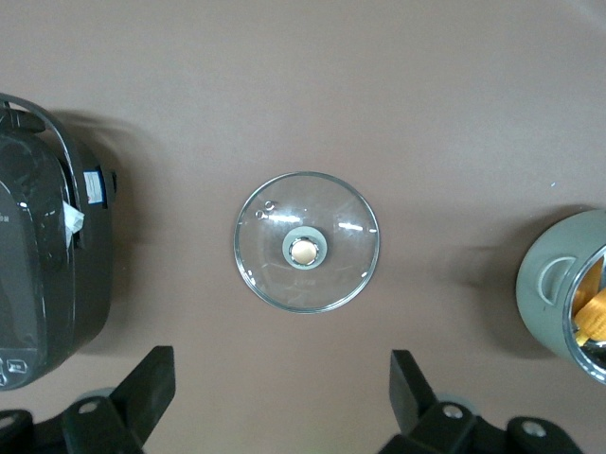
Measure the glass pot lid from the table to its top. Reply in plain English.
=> I'd say 60 mm.
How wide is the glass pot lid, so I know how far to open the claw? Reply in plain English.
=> 242 mm, roughly.
